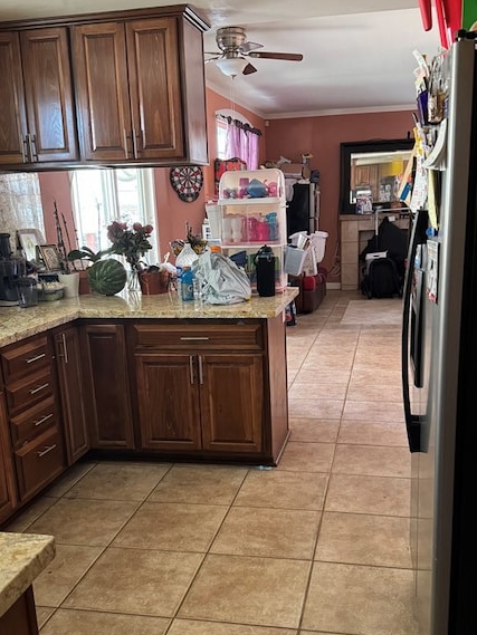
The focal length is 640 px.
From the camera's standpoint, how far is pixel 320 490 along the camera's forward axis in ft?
10.3

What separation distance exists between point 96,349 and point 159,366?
14.2 inches

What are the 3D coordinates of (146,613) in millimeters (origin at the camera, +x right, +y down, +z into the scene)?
(-325, 1050, 2233)

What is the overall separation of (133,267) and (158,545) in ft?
5.80

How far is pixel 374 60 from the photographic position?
6061 millimetres

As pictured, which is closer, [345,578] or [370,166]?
[345,578]

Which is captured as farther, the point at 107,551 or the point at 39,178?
the point at 39,178

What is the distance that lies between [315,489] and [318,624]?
105 centimetres

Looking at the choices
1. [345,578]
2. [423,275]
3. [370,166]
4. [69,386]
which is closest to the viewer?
[423,275]

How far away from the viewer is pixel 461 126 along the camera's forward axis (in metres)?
1.39

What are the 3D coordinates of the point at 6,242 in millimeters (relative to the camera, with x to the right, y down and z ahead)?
(-1280, -409, 3608)

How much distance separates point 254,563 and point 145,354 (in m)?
1.31

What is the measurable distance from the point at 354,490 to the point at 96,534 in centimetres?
125

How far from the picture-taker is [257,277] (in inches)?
141

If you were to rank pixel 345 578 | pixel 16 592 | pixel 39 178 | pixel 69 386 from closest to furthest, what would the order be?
pixel 16 592 → pixel 345 578 → pixel 69 386 → pixel 39 178

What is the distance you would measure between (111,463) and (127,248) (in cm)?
125

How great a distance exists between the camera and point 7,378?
283cm

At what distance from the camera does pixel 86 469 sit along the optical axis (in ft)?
11.6

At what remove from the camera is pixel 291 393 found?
4754mm

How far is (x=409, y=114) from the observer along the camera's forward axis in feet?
30.4

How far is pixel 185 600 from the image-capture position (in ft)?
7.51

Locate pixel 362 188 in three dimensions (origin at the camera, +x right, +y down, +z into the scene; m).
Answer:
(1.82, -1.89, 9.55)

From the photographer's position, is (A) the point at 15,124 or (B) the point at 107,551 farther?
(A) the point at 15,124
